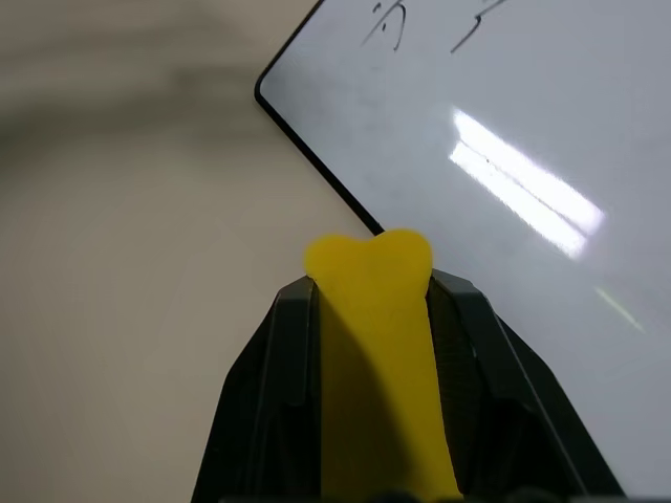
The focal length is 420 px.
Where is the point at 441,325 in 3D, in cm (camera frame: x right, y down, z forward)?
(2.3, 1.5, 8.5)

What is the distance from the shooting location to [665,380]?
12.1 cm

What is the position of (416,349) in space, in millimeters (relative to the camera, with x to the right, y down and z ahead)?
(19, 21, 88)

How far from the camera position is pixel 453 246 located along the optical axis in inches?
6.30

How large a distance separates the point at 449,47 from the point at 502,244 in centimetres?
9.3

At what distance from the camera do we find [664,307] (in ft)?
0.408

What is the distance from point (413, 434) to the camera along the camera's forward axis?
8.1cm

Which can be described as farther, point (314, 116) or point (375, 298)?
point (314, 116)

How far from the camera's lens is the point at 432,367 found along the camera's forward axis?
87mm

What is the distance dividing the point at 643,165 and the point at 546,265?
0.044 meters

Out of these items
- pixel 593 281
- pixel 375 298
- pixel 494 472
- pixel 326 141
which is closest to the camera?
pixel 494 472

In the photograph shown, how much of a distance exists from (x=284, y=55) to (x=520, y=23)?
0.129 metres

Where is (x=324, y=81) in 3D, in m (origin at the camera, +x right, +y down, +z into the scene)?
(-0.003, -0.089, 0.217)

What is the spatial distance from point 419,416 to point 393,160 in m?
0.125

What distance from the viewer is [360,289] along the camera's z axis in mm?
93

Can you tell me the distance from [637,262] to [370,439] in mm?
107

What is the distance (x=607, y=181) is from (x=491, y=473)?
11.6cm

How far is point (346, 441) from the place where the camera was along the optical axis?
3.26 inches

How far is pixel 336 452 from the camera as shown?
3.24 inches

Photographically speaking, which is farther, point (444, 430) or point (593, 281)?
point (593, 281)

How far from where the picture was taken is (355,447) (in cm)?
8.2

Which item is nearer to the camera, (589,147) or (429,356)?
(429,356)

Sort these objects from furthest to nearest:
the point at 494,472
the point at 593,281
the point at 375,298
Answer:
the point at 593,281 → the point at 375,298 → the point at 494,472
